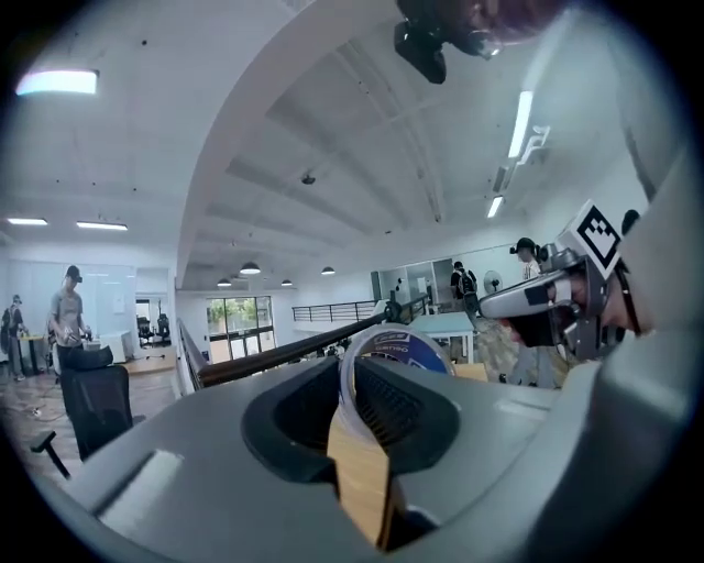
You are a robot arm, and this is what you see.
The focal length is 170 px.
How far does the camera sit from the surface at (301, 345)? Answer in a sentence.

I'd estimate 872 mm.

Tell me the distance between the camera and the surface at (287, 351). Tell me briefly.

Roughly 785 mm.

Estimate depth: the surface at (207, 377). Tell me briefly.

457 mm.

How far does the surface at (234, 218) lie from the point of view of this shot? Tell me briefly.

Estimated at 3676 mm.

How far from the camera would you say the surface at (274, 353) is? Answer in a sentence.

It's about 731 mm away.

What's the depth of the surface at (293, 164) in this frame? Tell me briefly.

2629 mm, roughly.

If I drew a straight line from the surface at (274, 353) to the surface at (301, 345), how long would it be? Tell me briefly.

~174 mm

How far apart are the surface at (216, 159) and the surface at (287, 351) in real space, point to point? Tell me briefly.

About 1273 mm.

